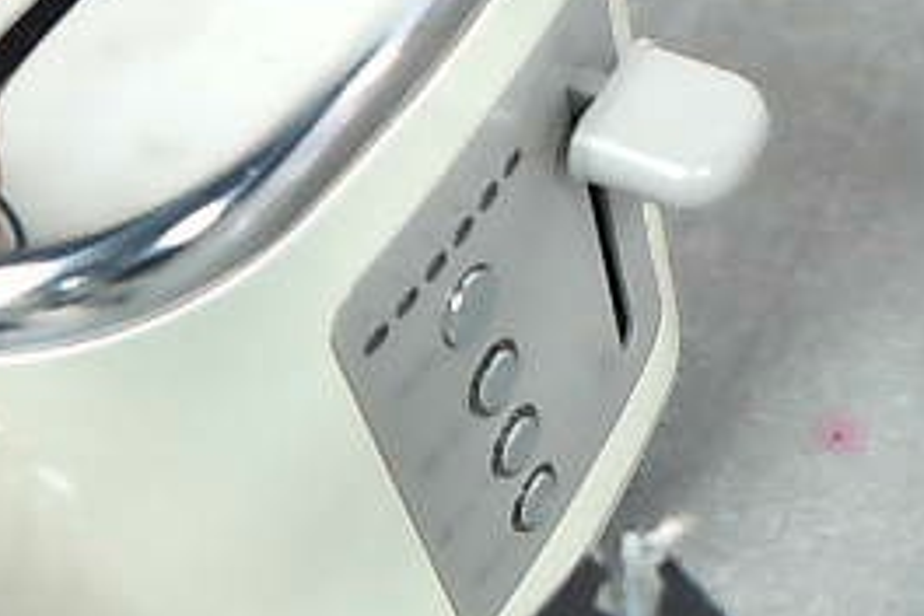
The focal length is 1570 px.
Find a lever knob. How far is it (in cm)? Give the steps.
Position in the image: (670, 124)
Edges: (591, 102), (755, 163)
Size in pixels = √((755 - 591)² + (163 - 102)²) = 175 px
True size ≈ 3.0 cm
Depth = focal length · true size / size in pixels = 1570 · 3.0 / 175 = 26.9 cm
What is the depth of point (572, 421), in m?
0.31
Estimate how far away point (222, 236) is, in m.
0.20
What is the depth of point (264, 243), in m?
0.21
